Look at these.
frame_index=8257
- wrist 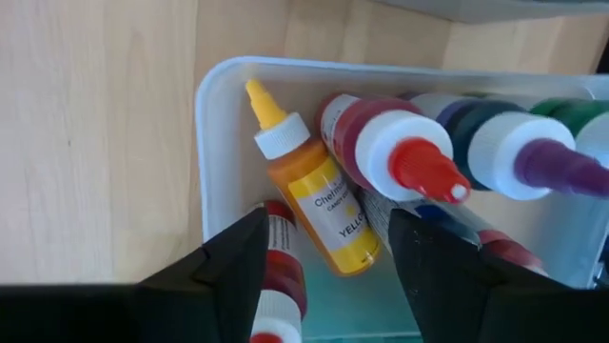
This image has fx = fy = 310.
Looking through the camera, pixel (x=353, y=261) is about 0.175 meters away.
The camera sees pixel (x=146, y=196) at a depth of 0.189 meters.
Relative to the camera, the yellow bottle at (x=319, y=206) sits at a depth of 0.163 meters.
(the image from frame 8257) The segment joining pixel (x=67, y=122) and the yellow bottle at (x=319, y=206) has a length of 0.150 meters.
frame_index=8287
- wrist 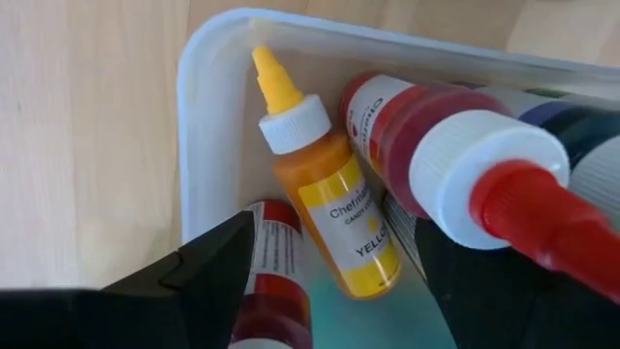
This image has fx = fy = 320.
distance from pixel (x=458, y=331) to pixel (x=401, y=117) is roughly 0.058 meters
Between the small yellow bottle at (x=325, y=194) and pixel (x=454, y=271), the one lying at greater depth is the small yellow bottle at (x=325, y=194).
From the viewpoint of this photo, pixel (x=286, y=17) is 0.130 meters away.
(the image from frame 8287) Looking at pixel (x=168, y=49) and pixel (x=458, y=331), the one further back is pixel (x=168, y=49).
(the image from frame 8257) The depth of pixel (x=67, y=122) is 0.173 meters.
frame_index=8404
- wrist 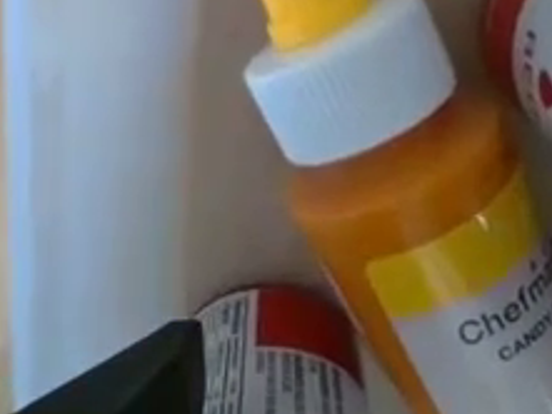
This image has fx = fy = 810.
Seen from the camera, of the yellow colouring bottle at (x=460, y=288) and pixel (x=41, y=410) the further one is the yellow colouring bottle at (x=460, y=288).
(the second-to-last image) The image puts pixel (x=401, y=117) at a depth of 0.087 meters.
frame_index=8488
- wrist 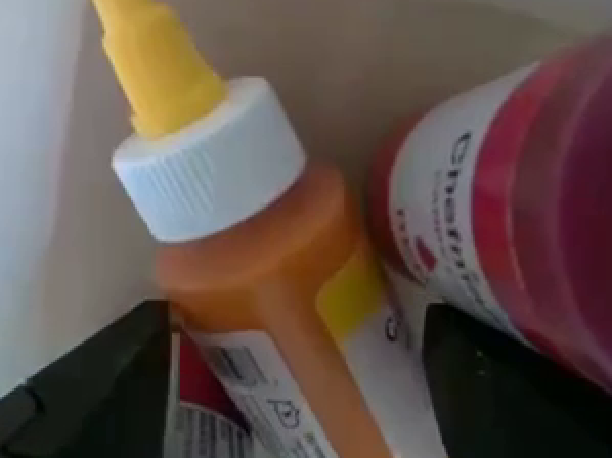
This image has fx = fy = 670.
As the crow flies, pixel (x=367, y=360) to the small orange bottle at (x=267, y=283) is 0.020 meters.
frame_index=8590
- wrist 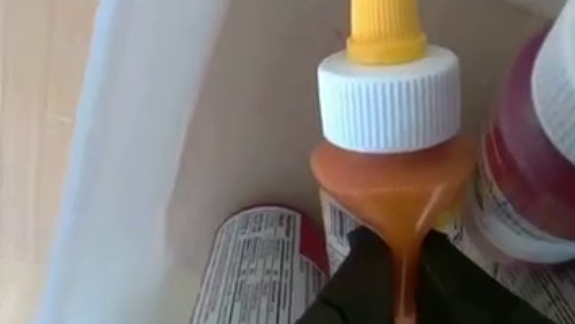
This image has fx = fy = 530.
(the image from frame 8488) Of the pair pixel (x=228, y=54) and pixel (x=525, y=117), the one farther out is pixel (x=228, y=54).
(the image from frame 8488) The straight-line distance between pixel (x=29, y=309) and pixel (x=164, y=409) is 0.046 meters.
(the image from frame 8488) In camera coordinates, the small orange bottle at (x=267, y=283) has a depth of 0.090 meters.
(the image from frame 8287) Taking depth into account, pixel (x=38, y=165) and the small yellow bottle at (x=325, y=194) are 0.137 meters apart.
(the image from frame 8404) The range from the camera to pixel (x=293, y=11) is 0.095 meters.
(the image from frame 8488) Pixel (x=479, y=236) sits 0.075 meters from the camera.
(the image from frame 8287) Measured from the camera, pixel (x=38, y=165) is 0.148 meters away.
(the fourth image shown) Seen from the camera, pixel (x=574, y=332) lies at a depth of 0.063 meters.
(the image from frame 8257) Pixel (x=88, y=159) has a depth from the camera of 0.180 meters.
